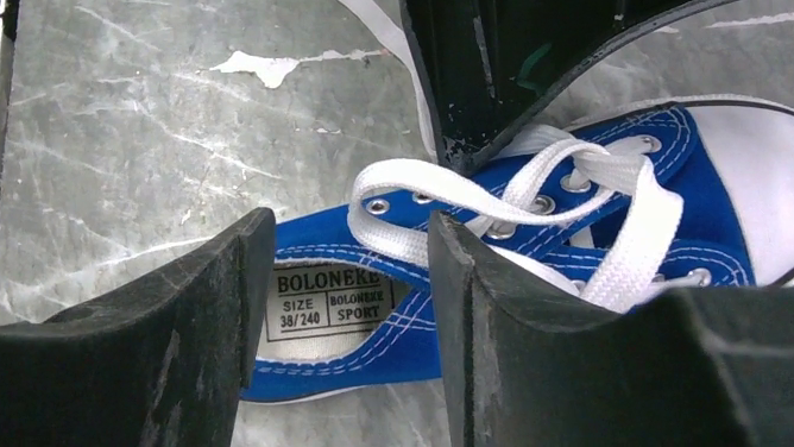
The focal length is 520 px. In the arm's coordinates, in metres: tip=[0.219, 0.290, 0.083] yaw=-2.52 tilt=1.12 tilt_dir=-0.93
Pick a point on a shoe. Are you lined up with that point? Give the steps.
Shoe: at (739, 227)
Going straight down, the gripper lands at: (351, 226)
Gap right in the picture ≈ 0.131 m
Gap up in the picture ≈ 0.002 m
Picture right, in the arm's axes = (cos(yaw), sin(yaw)) = (cos(-2.52), sin(-2.52)) = (-0.813, -0.582)
Picture up, in the arm's axes = (-sin(yaw), cos(yaw)) = (0.582, -0.813)
Move = gap right × picture right + gap up × picture up = 0.131 × (-0.813, -0.582) + 0.002 × (0.582, -0.813) = (-0.105, -0.078) m
New position = tip + move = (0.219, 0.290) + (-0.105, -0.078) = (0.114, 0.212) m
Distance to move = √((-0.105)² + (-0.078)²) = 0.131 m
Lined up (within 0.02 m)? 0.131 ≥ 0.02, so no
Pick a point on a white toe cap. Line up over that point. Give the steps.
White toe cap: at (781, 164)
Going straight down, the gripper lands at: (351, 226)
Gap right in the picture ≈ 0.147 m
Gap up in the picture ≈ 0.024 m
Picture right, in the arm's axes = (cos(yaw), sin(yaw)) = (cos(-2.52), sin(-2.52)) = (-0.813, -0.582)
Picture up, in the arm's axes = (-sin(yaw), cos(yaw)) = (0.582, -0.813)
Move = gap right × picture right + gap up × picture up = 0.147 × (-0.813, -0.582) + 0.024 × (0.582, -0.813) = (-0.106, -0.105) m
New position = tip + move = (0.219, 0.290) + (-0.106, -0.105) = (0.113, 0.185) m
Distance to move = √((-0.106)² + (-0.105)²) = 0.149 m
Lined up before the move (within 0.02 m)? 0.149 ≥ 0.02, so no
